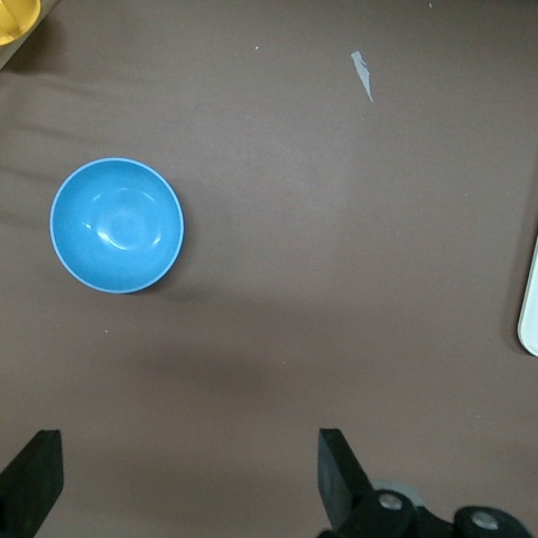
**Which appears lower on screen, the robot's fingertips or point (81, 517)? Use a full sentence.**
In the 2D image, point (81, 517) appears lower than the robot's fingertips.

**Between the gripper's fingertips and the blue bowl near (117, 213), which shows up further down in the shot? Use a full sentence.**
The gripper's fingertips are further down in the shot.

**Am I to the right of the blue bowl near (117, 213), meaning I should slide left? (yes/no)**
Yes

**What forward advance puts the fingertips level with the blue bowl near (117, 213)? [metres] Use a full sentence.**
The approach-axis offset between the TCP and the blue bowl near (117, 213) is 0.317m.

